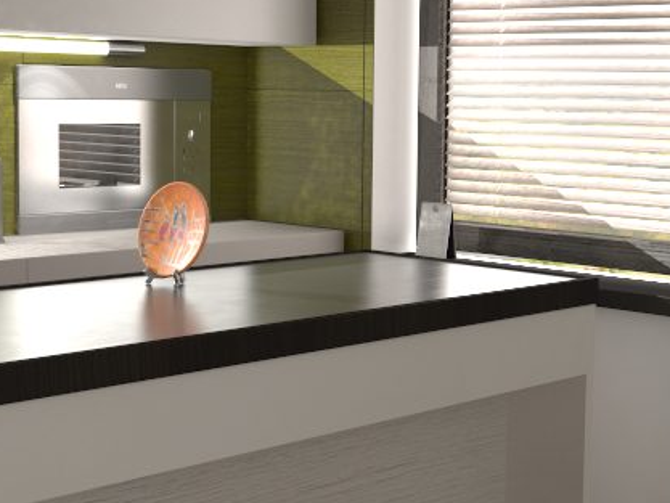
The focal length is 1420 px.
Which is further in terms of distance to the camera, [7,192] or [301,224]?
[301,224]

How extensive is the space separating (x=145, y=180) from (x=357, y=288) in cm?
172

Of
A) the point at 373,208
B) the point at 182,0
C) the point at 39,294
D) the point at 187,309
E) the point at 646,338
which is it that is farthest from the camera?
the point at 373,208

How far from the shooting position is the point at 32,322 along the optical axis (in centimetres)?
230

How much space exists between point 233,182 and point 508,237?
3.21 ft

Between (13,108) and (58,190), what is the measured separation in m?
0.26

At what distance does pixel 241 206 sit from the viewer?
15.0 ft

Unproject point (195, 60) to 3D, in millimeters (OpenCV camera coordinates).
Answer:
(-422, -582, 4386)

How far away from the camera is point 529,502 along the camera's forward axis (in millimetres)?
2987

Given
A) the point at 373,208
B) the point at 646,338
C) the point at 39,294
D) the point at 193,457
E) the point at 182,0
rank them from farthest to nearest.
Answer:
the point at 373,208, the point at 182,0, the point at 646,338, the point at 39,294, the point at 193,457

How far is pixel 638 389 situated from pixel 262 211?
4.82 feet

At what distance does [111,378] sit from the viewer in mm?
2047

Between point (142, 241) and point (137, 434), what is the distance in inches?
29.1

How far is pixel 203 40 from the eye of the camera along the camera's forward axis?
408cm

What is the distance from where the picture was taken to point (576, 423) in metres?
2.88

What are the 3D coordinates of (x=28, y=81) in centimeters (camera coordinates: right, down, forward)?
(-83, -47, 399)

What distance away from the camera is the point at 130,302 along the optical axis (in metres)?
2.50

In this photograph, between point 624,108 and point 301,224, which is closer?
point 624,108

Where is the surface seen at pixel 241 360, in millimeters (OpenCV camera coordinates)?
(-141, 167, 2210)

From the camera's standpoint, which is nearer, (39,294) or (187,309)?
(187,309)

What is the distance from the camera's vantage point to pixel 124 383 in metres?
2.06

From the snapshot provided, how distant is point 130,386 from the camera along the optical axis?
2076 millimetres

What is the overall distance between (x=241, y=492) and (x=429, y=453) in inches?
19.1
